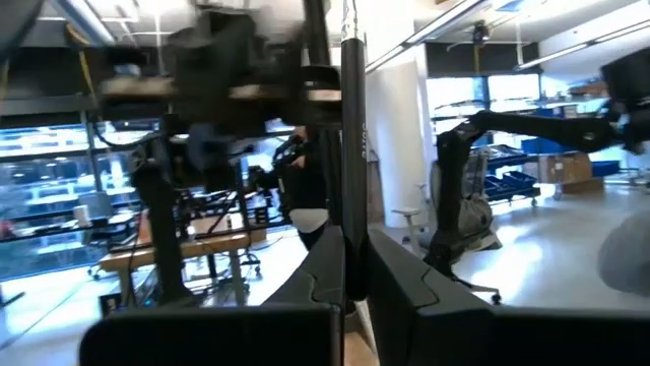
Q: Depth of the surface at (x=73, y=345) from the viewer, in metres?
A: About 2.475m.
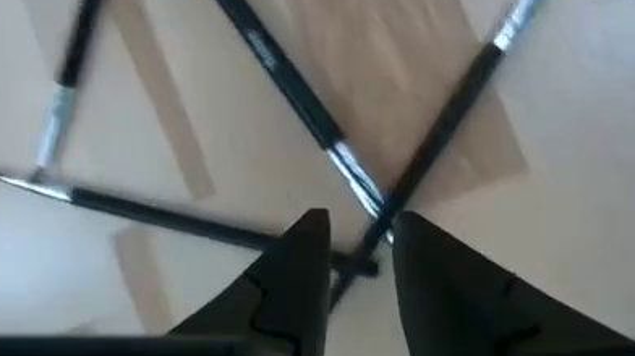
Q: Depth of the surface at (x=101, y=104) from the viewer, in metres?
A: About 0.174m.
